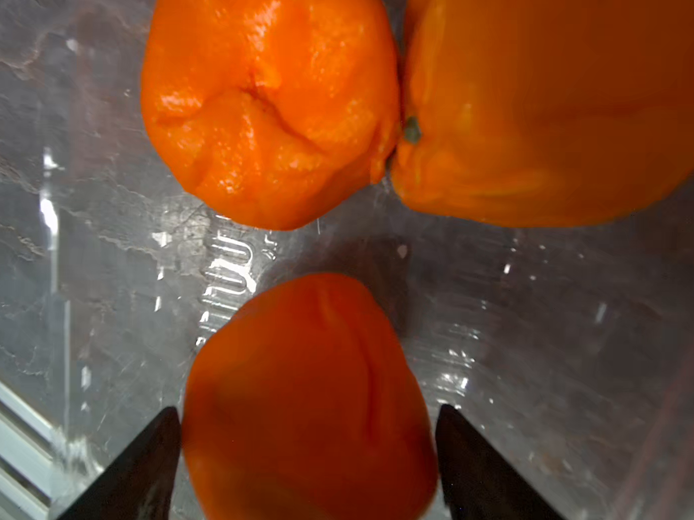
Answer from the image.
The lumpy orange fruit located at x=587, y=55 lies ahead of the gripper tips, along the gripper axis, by 0.4 inches.
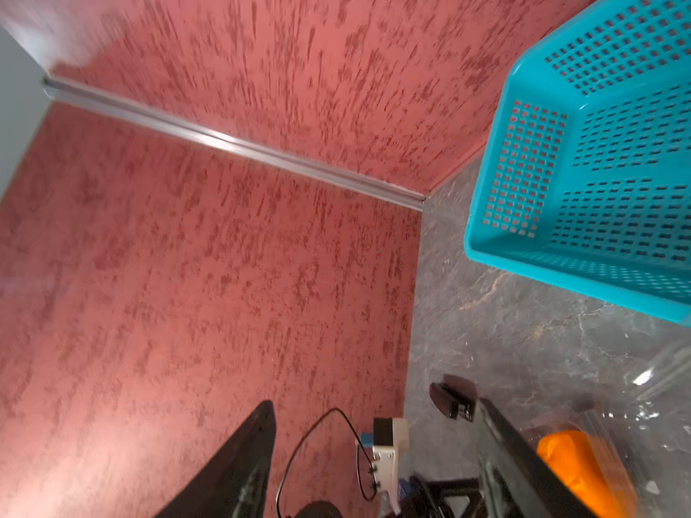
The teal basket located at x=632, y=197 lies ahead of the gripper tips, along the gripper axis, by 9.7 inches.
